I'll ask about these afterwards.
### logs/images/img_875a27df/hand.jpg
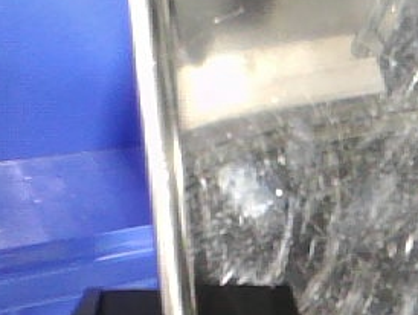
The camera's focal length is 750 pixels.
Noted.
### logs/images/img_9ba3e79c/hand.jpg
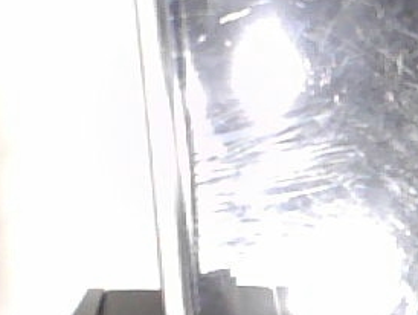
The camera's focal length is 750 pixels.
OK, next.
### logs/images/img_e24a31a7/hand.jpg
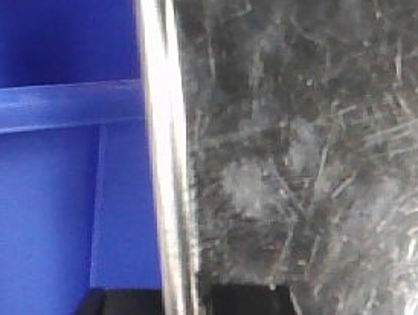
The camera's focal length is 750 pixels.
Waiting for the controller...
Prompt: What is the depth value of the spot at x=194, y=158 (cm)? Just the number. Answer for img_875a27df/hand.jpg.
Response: 16

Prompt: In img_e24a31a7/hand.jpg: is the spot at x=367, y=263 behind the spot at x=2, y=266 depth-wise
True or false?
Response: False

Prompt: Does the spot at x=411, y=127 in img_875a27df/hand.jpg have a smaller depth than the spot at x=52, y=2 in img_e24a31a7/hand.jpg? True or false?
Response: True

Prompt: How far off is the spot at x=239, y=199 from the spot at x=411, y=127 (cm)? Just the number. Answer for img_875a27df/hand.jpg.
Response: 5

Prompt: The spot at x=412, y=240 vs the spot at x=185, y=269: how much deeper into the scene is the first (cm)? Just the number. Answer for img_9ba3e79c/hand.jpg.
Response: 11

